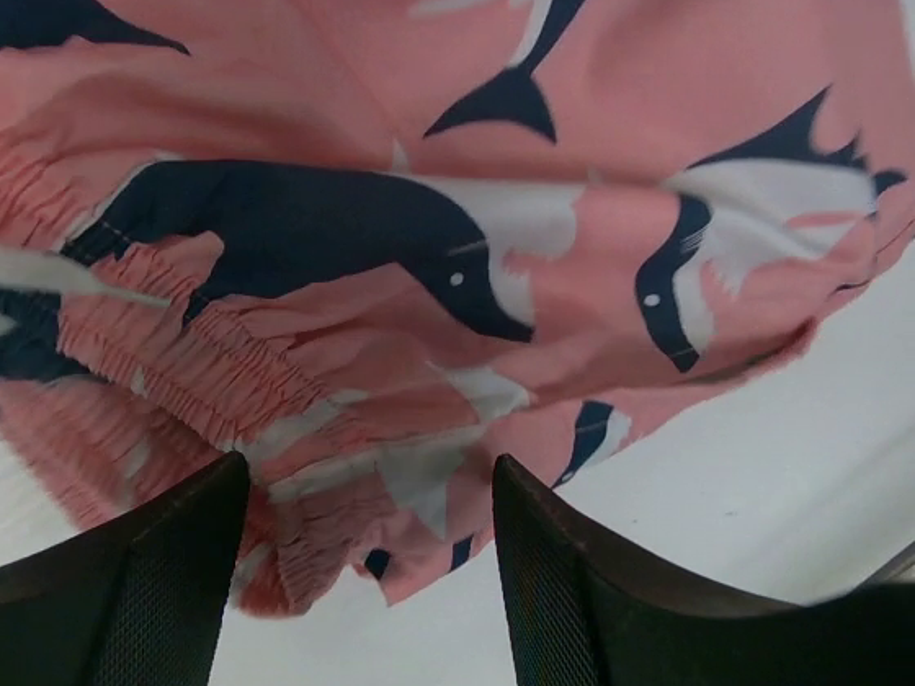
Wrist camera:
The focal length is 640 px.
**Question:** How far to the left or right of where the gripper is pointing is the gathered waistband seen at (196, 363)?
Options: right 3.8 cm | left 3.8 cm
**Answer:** left 3.8 cm

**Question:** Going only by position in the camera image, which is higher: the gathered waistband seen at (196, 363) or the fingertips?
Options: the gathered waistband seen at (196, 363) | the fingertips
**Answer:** the gathered waistband seen at (196, 363)

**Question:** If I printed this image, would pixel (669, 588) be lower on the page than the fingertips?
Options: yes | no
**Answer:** yes

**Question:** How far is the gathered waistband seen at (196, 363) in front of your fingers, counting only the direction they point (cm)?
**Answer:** 1.5 cm

